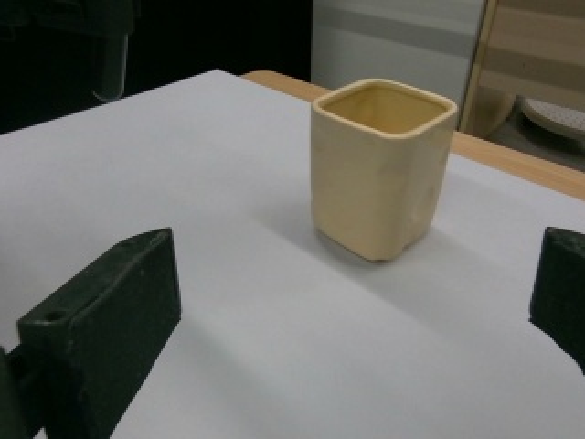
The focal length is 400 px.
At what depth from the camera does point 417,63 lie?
1.471 meters

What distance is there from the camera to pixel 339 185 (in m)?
0.277

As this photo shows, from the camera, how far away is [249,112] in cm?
52.6

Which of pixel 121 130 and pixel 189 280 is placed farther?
pixel 121 130

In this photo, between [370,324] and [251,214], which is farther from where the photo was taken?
[251,214]

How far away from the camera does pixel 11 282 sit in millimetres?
302

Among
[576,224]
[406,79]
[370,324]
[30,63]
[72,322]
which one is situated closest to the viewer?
[72,322]

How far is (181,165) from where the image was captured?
16.75 inches

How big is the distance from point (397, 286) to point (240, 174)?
7.94 inches

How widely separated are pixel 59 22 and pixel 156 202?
0.678ft

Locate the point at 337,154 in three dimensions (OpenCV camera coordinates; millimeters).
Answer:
(30, -43, 263)

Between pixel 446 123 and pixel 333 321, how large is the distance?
14.9 centimetres

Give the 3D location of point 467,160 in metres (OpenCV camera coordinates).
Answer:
(0.189, -0.064, 0.416)

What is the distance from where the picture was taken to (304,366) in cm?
23.7

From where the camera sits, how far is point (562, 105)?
1246mm

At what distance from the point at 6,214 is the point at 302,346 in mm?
296

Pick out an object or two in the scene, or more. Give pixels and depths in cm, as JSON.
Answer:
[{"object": "cup", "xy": [381, 169], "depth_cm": 24.3}]

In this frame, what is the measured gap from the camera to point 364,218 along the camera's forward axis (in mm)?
273
